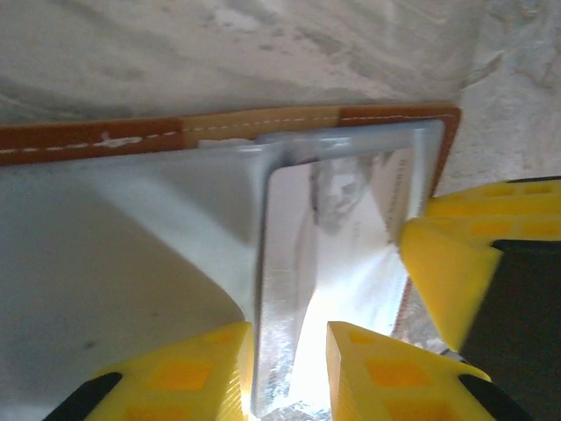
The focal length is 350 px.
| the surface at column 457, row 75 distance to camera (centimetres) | 11.5 |
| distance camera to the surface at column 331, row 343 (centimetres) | 8.2 |
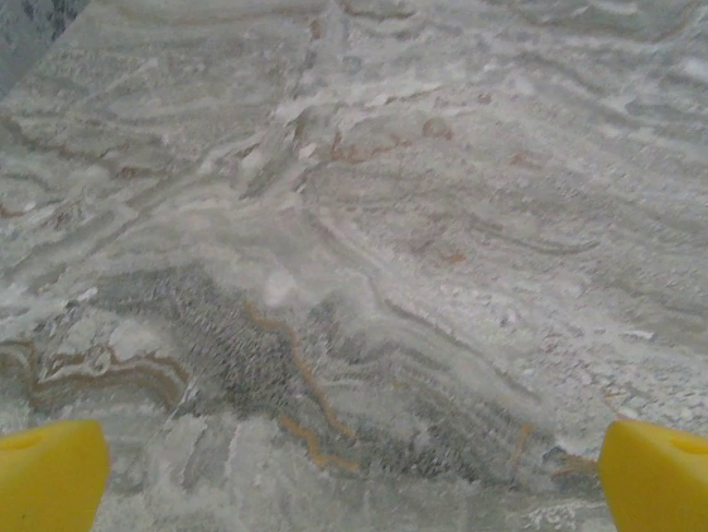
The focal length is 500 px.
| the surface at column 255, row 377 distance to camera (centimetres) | 16.3 |
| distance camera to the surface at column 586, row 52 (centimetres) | 26.5 |
